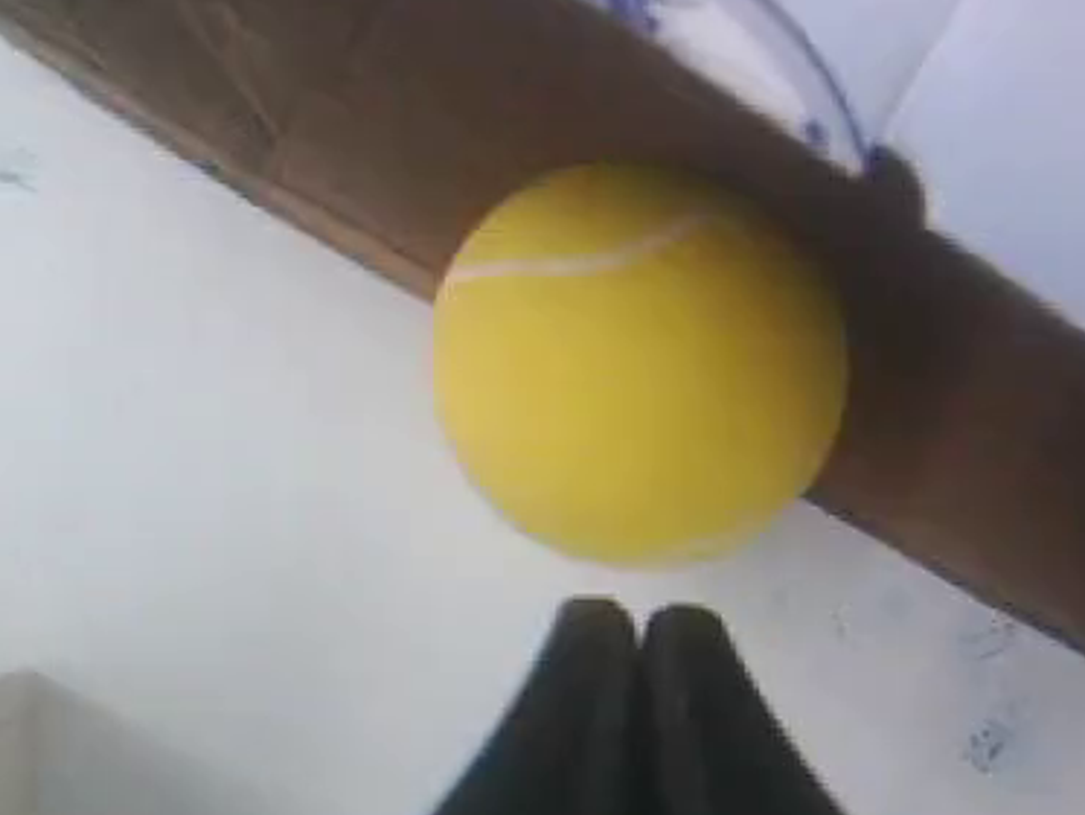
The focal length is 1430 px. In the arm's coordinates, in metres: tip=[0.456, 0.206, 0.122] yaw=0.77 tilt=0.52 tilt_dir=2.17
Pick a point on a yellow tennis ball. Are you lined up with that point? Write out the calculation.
Yellow tennis ball: pixel (638, 347)
Going straight down, the gripper lands at: (551, 639)
Error right in the image: about 0.006 m
Error up in the image: about 0.040 m
Image right, in the arm's axes = (cos(yaw), sin(yaw)) = (cos(0.77), sin(0.77)) = (0.718, 0.696)
Image up, in the arm's axes = (-sin(yaw), cos(yaw)) = (-0.696, 0.718)
Move = error right * image right + error up * image up = 0.006 * (0.718, 0.696) + 0.040 * (-0.696, 0.718) = (-0.024, 0.033) m
Target = tip + move = (0.456, 0.206) + (-0.024, 0.033) = (0.432, 0.239) m
Distance to move = sqrt((-0.024)^2 + 0.033^2) = 0.041 m
Lined up (within 0.02 m)? 0.041 >= 0.02, so no
